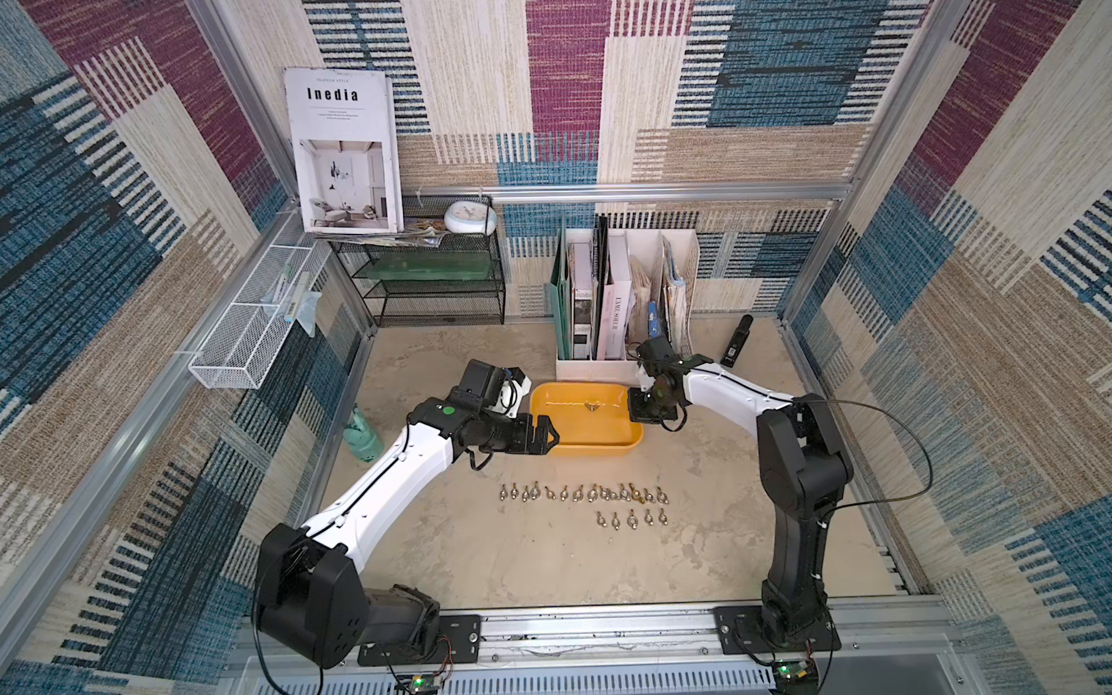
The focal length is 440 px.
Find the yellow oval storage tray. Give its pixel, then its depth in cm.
(591, 413), 103.5 cm
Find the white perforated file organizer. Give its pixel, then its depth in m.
(628, 289), 0.944 m
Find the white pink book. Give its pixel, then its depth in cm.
(614, 299), 96.8 cm
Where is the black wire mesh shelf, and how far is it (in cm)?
(458, 279), 94.7 cm
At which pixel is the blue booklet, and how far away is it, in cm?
(653, 308), 101.4 cm
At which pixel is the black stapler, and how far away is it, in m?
(739, 339), 1.138 m
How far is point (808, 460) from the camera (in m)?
0.55
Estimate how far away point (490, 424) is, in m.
0.68
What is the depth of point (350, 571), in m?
0.40
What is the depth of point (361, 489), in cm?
47.4
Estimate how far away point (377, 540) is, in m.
0.48
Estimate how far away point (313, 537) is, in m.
0.42
